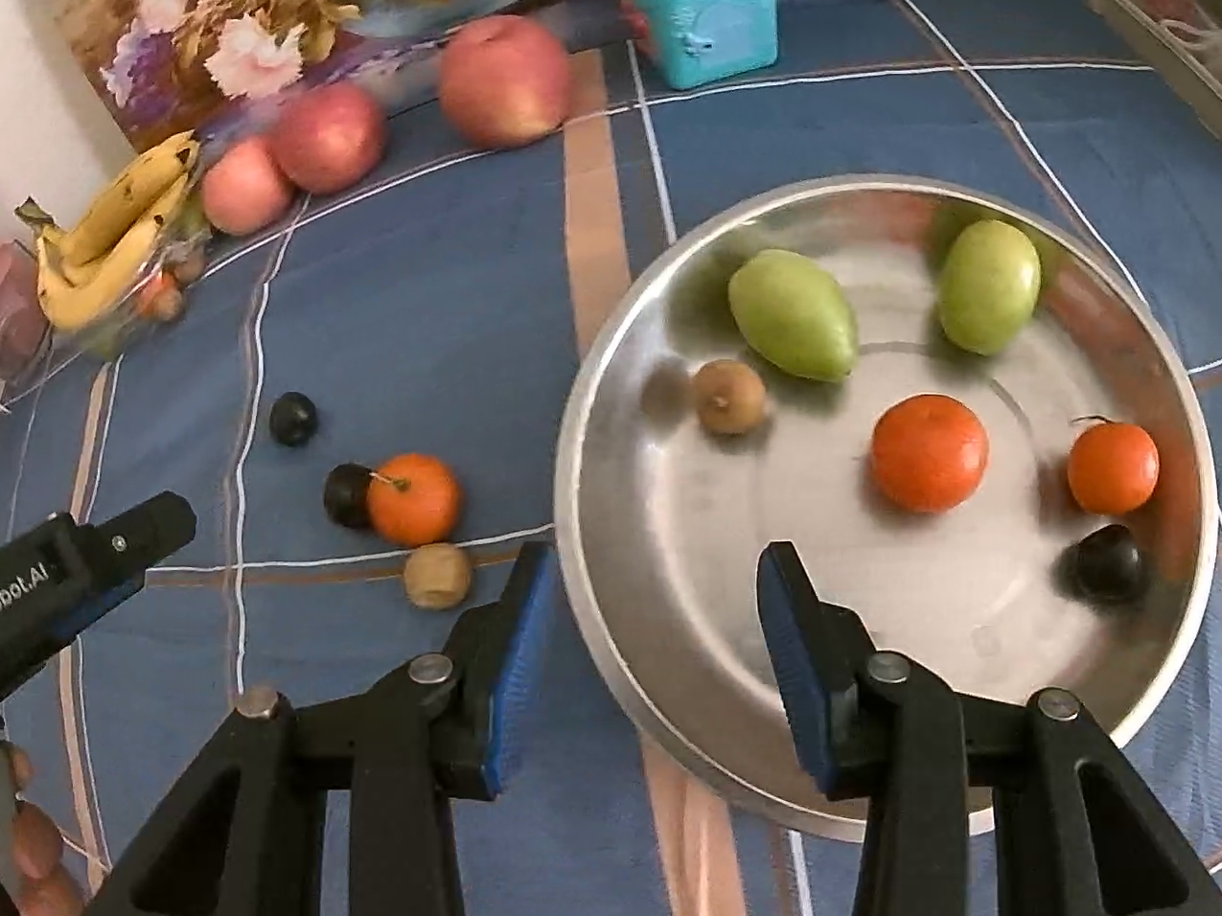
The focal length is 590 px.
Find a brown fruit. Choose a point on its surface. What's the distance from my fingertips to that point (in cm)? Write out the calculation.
Where the fingertips would meet: pixel (658, 569), depth ≈ 12.9 cm
Brown fruit: pixel (727, 391), depth ≈ 19.0 cm
Forward = object depth - fingertip depth = 19.0 - 12.9 = 6.1 cm
Right of the fingertips ≈ 2.3 cm
Down from the fingertips ≈ -4.2 cm
Total distance = √(forward² + right² + down²) = √(6.1² + 2.3² + (-4.2)²) = 7.8 cm
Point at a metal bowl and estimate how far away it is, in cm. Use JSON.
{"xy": [668, 512], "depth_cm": 19.6}
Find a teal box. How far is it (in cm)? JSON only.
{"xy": [701, 6], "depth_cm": 24.2}
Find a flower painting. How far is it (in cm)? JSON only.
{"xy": [237, 2], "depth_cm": 24.1}
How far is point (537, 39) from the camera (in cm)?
25.4
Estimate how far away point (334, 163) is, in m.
0.29
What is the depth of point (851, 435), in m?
0.20
